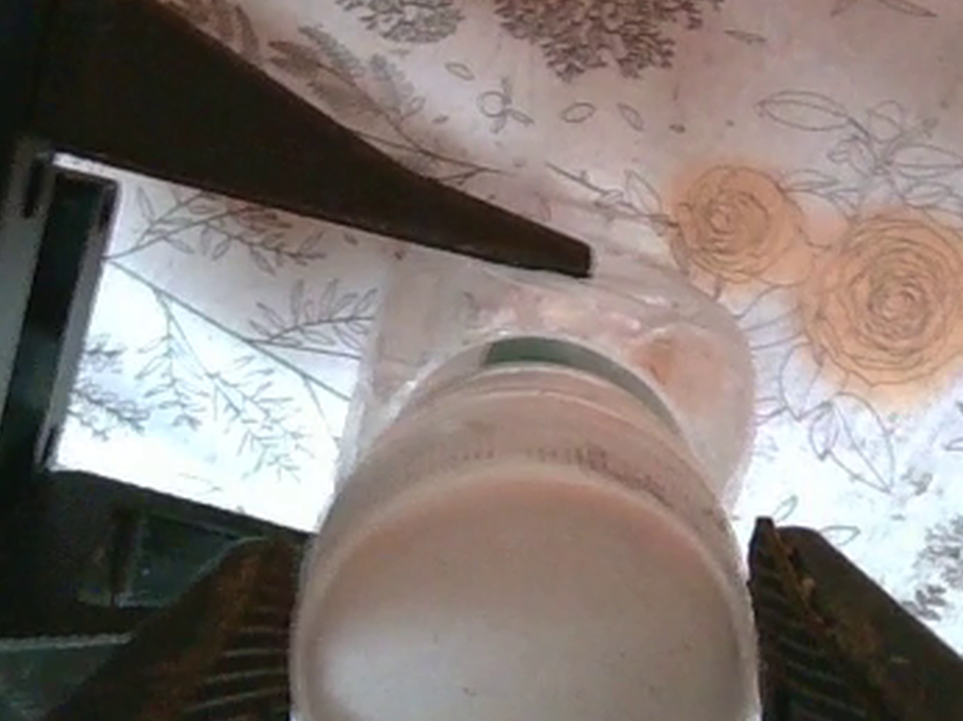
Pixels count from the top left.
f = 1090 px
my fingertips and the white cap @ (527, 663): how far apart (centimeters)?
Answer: 1.0
